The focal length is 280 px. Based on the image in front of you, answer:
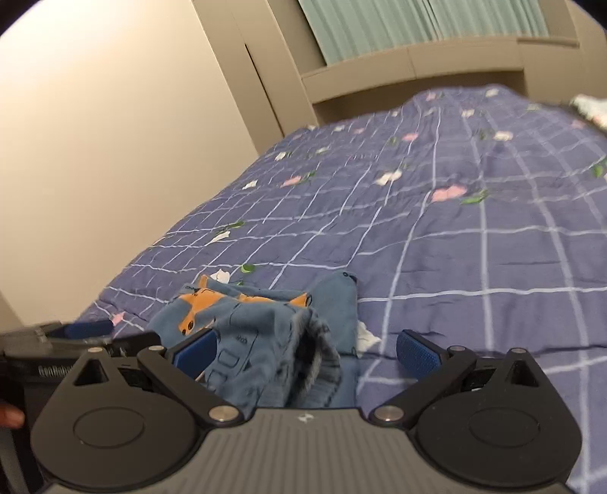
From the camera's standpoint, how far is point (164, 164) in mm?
1359

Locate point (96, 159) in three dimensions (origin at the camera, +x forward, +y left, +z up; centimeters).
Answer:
(101.7, 101.9, 50.4)

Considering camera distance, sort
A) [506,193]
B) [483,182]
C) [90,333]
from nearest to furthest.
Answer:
1. [90,333]
2. [506,193]
3. [483,182]

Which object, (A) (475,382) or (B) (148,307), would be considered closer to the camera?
(A) (475,382)

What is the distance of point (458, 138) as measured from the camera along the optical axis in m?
0.42

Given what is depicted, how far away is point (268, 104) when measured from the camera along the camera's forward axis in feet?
5.60

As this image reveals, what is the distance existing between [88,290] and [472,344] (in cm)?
142.1

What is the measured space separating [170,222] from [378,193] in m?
1.34

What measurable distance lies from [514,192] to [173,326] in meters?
0.37

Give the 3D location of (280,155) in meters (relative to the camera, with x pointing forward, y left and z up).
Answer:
(0.892, 0.088, 0.359)

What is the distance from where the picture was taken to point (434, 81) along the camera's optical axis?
1286 mm

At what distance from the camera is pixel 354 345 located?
16.1cm

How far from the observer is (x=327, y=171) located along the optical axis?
0.54 metres

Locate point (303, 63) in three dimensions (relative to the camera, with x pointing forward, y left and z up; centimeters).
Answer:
(154.8, 2.2, 134.3)

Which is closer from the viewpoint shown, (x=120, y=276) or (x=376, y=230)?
(x=376, y=230)

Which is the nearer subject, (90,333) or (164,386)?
(164,386)

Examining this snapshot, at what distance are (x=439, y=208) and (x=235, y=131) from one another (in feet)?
6.20

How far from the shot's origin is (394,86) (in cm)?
142.9

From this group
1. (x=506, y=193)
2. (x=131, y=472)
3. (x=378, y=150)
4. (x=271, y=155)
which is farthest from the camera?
(x=271, y=155)

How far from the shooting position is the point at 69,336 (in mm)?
193

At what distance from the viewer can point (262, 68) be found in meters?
1.54

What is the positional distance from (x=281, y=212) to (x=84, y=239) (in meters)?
1.14

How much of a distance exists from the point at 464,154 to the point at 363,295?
11.96 inches
